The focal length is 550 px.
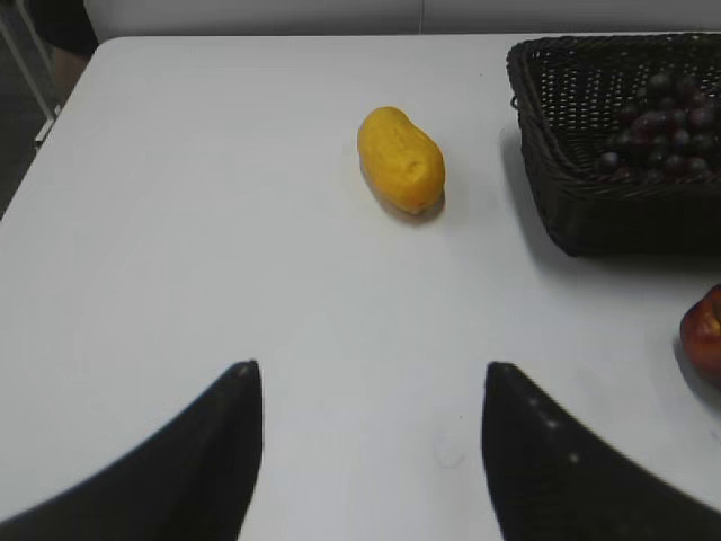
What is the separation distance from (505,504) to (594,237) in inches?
13.34

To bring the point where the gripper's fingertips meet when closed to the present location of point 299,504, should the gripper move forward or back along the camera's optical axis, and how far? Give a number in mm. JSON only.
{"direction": "forward", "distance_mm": 197}

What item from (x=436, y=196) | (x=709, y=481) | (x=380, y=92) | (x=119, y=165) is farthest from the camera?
(x=380, y=92)

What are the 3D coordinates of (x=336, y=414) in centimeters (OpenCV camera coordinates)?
(-1.5, 10.3, 35.2)

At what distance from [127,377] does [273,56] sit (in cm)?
40.9

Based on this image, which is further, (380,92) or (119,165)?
(380,92)

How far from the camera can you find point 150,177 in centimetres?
50.4

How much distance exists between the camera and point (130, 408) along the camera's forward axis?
14.08 inches

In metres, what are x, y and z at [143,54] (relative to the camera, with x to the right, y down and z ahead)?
(-0.250, -0.228, 0.645)

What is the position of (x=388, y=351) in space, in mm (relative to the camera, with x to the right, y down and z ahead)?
(19, 68, 382)

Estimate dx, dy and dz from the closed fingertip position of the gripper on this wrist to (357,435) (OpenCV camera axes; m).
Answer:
(-0.004, 0.082, 0.223)

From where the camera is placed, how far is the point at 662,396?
1.172ft

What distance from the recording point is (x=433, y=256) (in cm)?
43.6

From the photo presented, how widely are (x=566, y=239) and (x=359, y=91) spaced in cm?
27.9

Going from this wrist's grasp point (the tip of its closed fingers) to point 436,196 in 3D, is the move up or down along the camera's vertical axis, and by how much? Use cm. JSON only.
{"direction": "up", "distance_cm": 7.6}

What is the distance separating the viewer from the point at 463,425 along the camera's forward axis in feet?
1.136

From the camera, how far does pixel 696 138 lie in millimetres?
449

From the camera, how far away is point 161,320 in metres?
0.401

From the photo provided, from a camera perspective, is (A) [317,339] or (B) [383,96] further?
(B) [383,96]

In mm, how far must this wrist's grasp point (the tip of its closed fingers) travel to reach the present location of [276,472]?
237

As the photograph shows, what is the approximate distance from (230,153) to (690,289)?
40.0 cm

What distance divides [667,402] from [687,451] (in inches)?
1.23

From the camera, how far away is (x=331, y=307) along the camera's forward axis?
40.6cm

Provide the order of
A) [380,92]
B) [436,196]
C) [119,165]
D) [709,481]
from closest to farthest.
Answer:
1. [709,481]
2. [436,196]
3. [119,165]
4. [380,92]

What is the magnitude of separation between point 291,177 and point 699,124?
34.0 centimetres

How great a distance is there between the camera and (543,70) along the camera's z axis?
48.8cm

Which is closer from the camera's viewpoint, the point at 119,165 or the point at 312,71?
the point at 119,165
